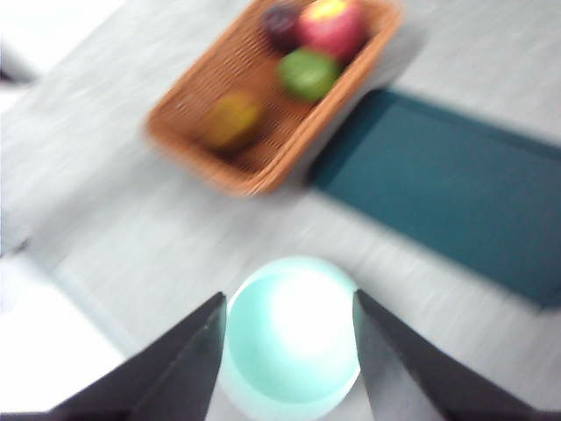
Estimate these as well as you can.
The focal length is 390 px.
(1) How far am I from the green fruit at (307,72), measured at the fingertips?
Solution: 362 millimetres.
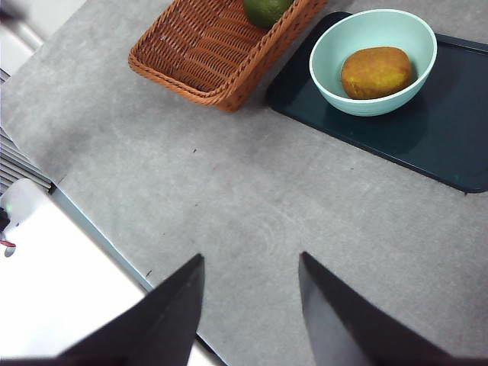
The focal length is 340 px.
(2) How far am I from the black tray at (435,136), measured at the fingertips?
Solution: 295 millimetres.
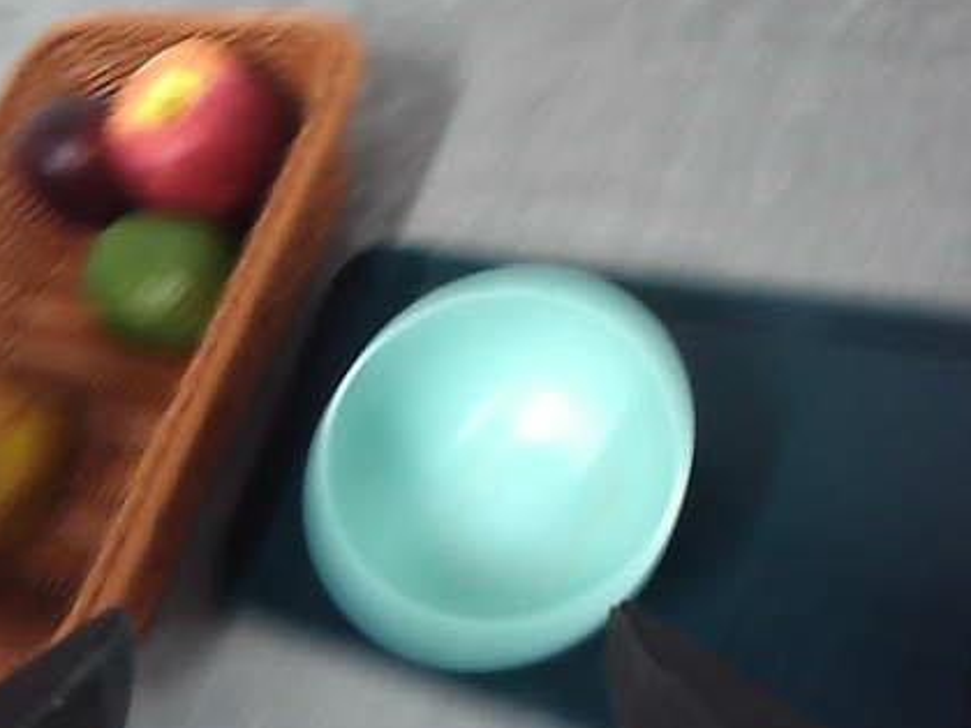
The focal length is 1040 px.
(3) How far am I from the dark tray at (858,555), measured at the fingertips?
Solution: 251 millimetres.
